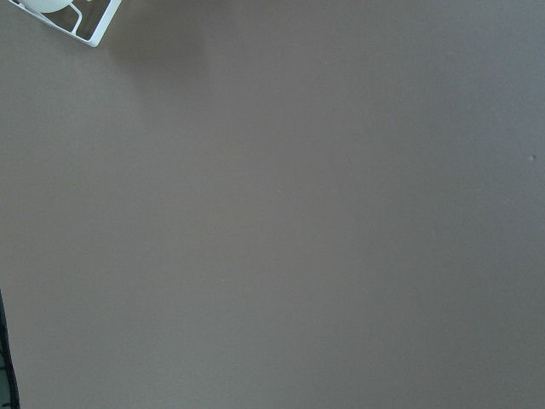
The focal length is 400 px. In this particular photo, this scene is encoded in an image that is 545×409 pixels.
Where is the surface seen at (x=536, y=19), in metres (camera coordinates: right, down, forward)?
(0.279, -0.198, 0.415)

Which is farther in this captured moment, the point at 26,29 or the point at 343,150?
the point at 26,29

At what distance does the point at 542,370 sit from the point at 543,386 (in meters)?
0.016

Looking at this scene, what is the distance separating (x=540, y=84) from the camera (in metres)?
0.411

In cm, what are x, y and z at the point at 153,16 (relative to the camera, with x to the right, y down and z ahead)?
(-13.9, -22.3, 46.3)

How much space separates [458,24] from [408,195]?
19.3 cm

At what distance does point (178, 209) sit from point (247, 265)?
0.100m

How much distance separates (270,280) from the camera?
0.430 meters

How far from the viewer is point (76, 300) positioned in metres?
0.453

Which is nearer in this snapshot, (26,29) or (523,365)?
(523,365)

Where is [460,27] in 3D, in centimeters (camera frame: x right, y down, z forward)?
(20.1, -19.2, 42.3)

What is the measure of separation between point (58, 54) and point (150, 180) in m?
0.195

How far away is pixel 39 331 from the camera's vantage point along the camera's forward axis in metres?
0.456

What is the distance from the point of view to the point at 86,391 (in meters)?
0.445

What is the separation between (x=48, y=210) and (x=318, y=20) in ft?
1.241

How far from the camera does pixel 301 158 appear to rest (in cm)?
43.4

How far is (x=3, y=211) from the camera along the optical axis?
470 millimetres

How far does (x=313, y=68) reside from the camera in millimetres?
438

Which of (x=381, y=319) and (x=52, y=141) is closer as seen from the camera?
(x=381, y=319)

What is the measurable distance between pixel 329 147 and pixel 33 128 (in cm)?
35.1

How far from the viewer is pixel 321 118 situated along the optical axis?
43.4 cm
